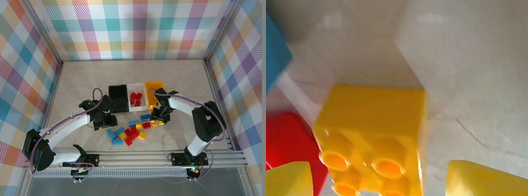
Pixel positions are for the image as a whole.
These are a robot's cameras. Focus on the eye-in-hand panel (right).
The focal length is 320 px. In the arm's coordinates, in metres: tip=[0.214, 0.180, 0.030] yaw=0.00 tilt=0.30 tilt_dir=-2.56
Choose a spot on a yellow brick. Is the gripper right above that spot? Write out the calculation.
Yellow brick: pixel (373, 134)
Where the gripper would land: (379, 174)
Error right in the picture ≈ -0.002 m
Error up in the picture ≈ 0.015 m
Picture right, in the arm's axes = (cos(yaw), sin(yaw)) = (cos(0.00), sin(0.00)) = (1.000, 0.000)
Picture up, in the arm's axes = (-sin(yaw), cos(yaw)) = (0.000, 1.000)
Move = error right × picture right + error up × picture up = -0.002 × (1.000, 0.000) + 0.015 × (0.000, 1.000) = (-0.002, 0.015) m
New position = tip + move = (0.214, 0.180) + (-0.002, 0.015) = (0.212, 0.195) m
Length of the move = √((-0.002)² + 0.015²) = 0.015 m
Lined up (within 0.02 m)? 0.015 < 0.02, so yes
